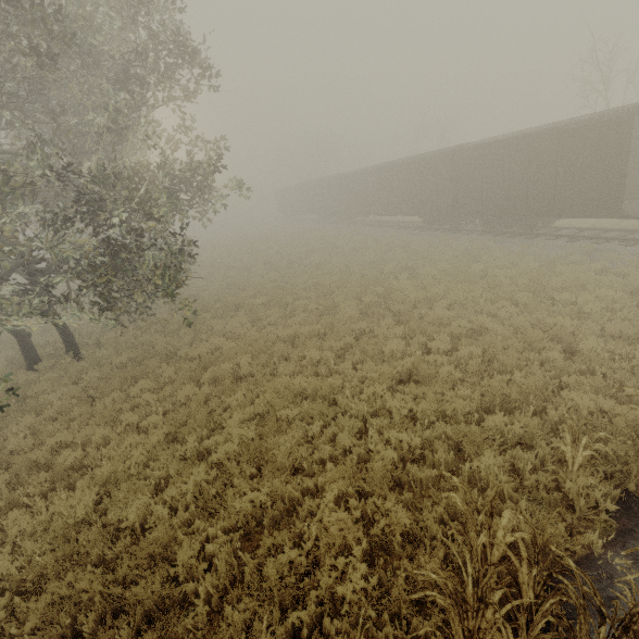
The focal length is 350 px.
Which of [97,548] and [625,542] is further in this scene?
[97,548]

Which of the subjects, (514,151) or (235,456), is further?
(514,151)

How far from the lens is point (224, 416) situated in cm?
802

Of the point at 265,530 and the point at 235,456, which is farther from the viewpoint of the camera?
the point at 235,456

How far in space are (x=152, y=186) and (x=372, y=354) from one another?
9.99m

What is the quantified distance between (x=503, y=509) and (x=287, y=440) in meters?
3.76

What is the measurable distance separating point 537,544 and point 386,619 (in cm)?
199

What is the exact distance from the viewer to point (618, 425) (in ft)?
17.9

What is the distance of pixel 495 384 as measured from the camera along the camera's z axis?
6.95 metres

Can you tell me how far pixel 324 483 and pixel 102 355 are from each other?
11.1m

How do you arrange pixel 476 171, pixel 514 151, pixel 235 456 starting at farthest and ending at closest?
pixel 476 171, pixel 514 151, pixel 235 456

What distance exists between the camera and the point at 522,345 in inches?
335

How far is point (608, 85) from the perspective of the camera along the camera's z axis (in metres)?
20.5

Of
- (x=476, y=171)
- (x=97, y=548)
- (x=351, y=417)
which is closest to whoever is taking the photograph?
(x=97, y=548)

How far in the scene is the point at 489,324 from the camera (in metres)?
9.78

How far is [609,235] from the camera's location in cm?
1552

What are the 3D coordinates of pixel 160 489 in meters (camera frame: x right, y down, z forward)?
(-2.99, 3.19, 6.52)

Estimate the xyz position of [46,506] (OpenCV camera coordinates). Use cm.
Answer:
(-508, 348, 644)

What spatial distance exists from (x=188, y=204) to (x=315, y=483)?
12.5 m

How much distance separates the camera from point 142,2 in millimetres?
9313

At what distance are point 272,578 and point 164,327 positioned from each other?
39.4 feet

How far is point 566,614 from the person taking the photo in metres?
3.96

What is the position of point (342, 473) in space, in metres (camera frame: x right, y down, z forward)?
(0.38, 2.51, 5.71)
